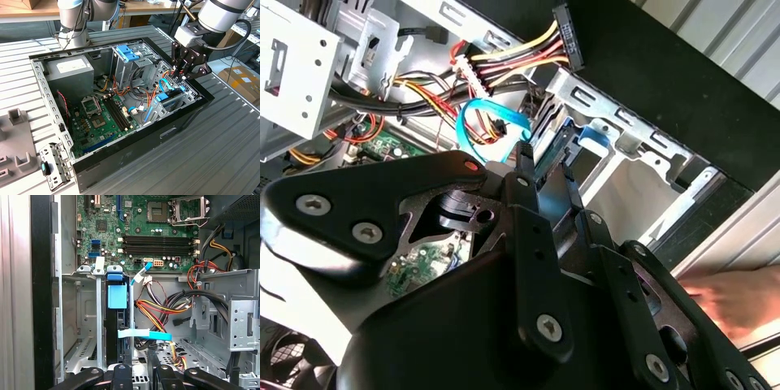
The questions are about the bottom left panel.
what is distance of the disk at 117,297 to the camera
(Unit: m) 0.183 metres
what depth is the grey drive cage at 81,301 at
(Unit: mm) 334 millimetres
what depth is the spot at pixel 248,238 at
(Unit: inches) 13.3 inches
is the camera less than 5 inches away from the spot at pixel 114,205 no
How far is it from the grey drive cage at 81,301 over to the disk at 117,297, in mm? 174 millimetres
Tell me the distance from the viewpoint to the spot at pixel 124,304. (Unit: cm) 18.4 centimetres
